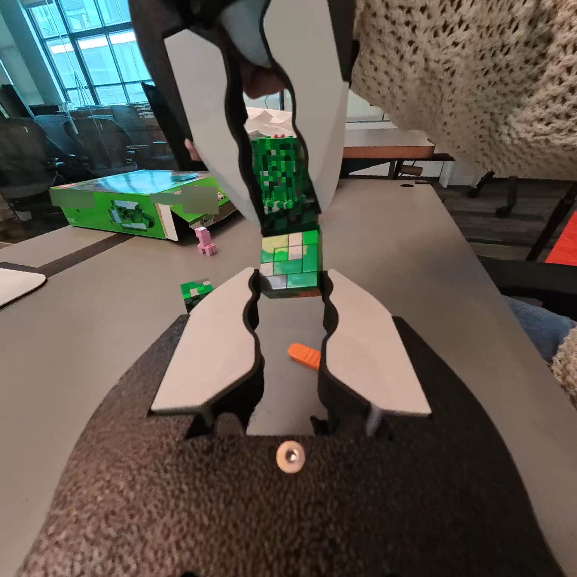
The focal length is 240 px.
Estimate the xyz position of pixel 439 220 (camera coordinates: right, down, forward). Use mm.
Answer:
(289, -131, 464)

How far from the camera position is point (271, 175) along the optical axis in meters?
0.418

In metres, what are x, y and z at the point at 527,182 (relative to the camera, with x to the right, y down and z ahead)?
(3.139, -1.393, 3.174)

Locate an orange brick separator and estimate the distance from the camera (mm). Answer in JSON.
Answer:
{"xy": [304, 355], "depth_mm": 202}

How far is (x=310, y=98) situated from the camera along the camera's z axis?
106 millimetres

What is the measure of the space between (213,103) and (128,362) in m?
0.208

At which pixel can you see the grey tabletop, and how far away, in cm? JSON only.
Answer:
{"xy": [390, 249], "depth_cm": 36.9}

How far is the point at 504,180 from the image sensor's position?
10.677ft

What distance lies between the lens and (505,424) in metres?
0.158

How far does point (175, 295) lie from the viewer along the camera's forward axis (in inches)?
11.48

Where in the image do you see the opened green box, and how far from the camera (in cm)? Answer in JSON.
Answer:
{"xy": [134, 203], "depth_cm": 40.6}

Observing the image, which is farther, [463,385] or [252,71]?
[252,71]

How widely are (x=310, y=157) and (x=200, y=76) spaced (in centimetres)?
6.2

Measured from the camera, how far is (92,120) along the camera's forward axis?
9.417ft

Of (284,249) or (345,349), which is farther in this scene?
(284,249)

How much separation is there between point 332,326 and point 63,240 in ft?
1.858

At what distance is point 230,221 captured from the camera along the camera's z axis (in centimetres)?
50.0

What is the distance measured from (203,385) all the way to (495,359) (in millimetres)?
236

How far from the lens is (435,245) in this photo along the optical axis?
1.230 feet

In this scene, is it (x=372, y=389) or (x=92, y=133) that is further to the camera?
(x=92, y=133)
